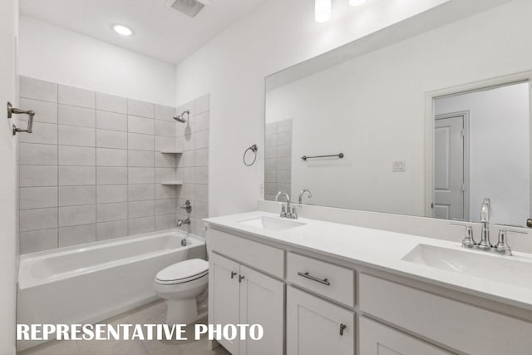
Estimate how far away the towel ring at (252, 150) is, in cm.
204.5
